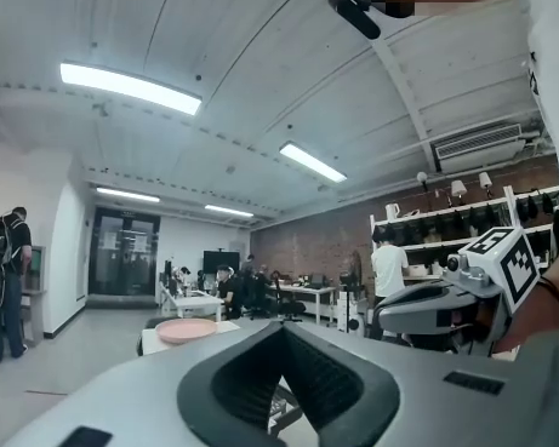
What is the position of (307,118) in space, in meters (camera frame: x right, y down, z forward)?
(0.338, -1.290, 2.067)

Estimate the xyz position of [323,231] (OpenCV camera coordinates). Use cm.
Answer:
(105.0, 20.2, 434.1)

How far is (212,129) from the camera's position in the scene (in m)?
2.192

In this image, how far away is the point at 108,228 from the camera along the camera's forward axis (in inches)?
157.77

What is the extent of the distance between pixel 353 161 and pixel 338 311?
8.853 ft

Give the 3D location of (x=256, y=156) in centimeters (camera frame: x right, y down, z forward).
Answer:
(-37.1, -108.4, 287.8)

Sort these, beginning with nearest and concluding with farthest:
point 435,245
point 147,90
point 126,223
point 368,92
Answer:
point 147,90 → point 368,92 → point 435,245 → point 126,223

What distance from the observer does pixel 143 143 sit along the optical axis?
88.63 inches

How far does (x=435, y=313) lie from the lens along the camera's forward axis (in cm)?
13.9

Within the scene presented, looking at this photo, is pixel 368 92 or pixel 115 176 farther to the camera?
pixel 115 176

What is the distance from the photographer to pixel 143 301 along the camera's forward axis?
14.115 ft

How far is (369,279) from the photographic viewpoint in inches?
127.64

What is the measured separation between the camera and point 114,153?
2309 millimetres

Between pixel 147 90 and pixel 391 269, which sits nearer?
pixel 147 90

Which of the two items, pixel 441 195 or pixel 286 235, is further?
pixel 286 235

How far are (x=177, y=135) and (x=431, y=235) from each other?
3801 mm

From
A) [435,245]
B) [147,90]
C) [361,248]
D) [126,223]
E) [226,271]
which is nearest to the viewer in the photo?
[147,90]

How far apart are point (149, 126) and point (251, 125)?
4.406 ft

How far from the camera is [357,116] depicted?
199.6 centimetres

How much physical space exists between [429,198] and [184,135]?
376.8 centimetres

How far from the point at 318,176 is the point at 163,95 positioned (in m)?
2.927

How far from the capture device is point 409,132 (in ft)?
6.997

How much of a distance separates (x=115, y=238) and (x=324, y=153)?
5.646m
